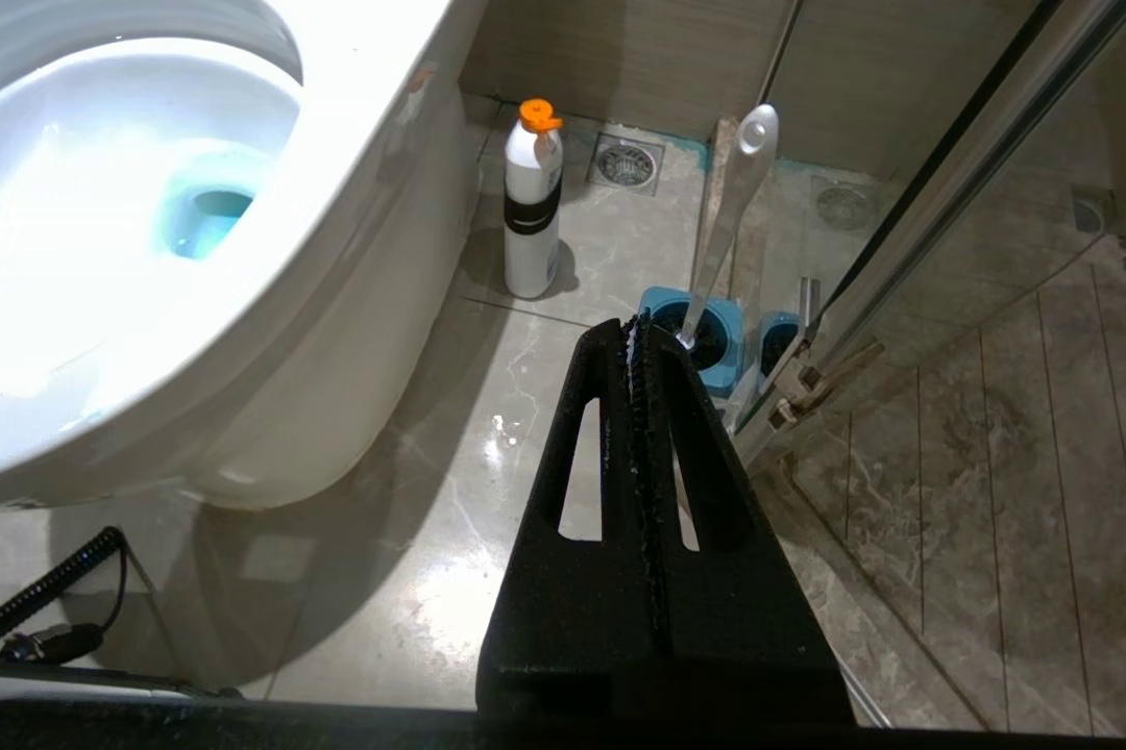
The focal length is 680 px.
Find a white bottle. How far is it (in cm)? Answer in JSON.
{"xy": [532, 142], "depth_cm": 63.0}
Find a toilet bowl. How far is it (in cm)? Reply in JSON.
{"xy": [185, 178], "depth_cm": 60.5}
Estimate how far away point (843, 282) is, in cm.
39.8
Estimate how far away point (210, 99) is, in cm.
57.0
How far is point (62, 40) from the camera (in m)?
0.522
